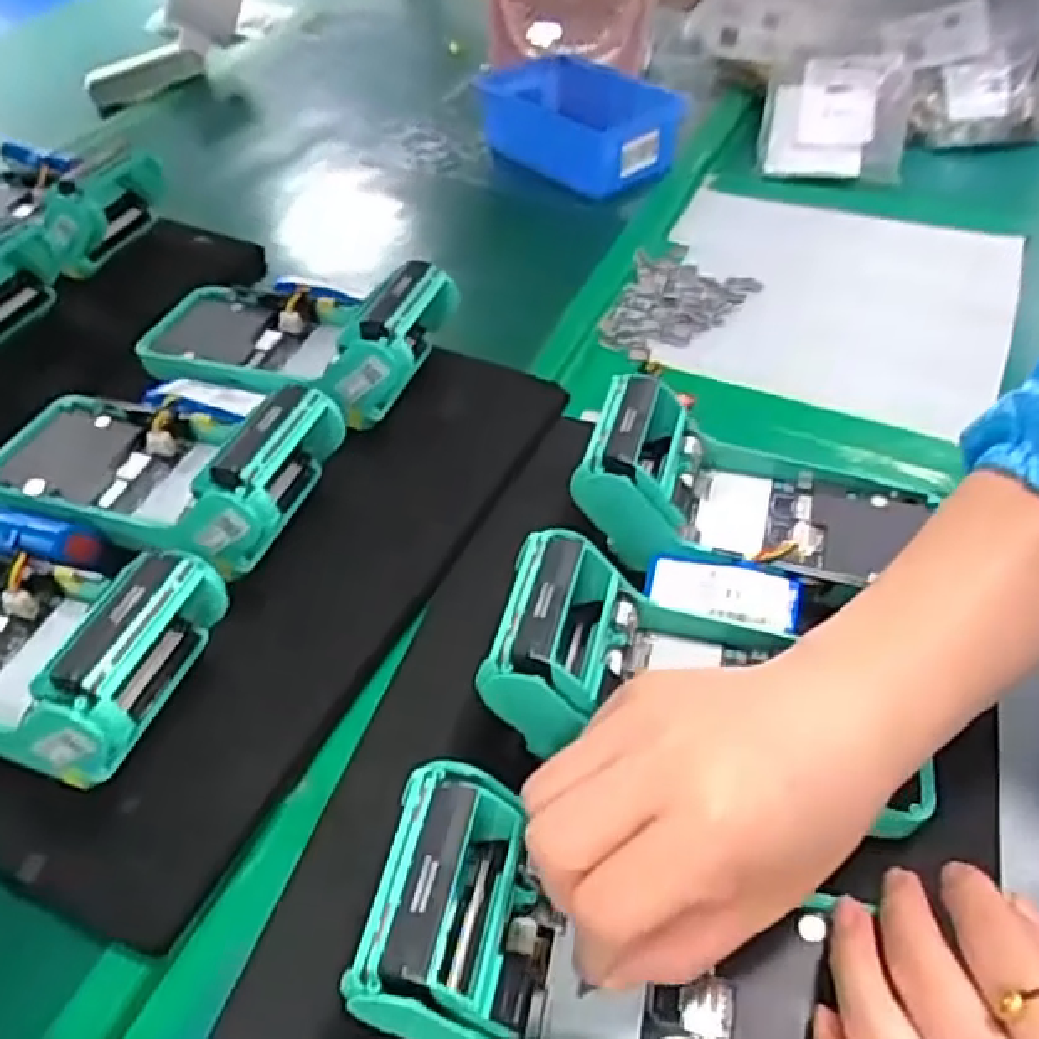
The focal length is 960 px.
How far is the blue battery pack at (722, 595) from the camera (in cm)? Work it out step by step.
Edge pixels: (649, 572), (799, 606)
Real span ≈ 6.7 cm
Apparent span = sqrt((799 - 649)^2 + (606 - 572)^2) = 154 px
Depth = focal length * real span / apparent span = 960 * 6.7 / 154 = 41.8 cm
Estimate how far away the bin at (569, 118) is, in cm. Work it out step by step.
Edge pixels: (476, 84), (674, 157)
Real span ≈ 16.7 cm
Apparent span = sqrt((674 - 476)^2 + (157 - 84)^2) = 211 px
Depth = focal length * real span / apparent span = 960 * 16.7 / 211 = 76.0 cm
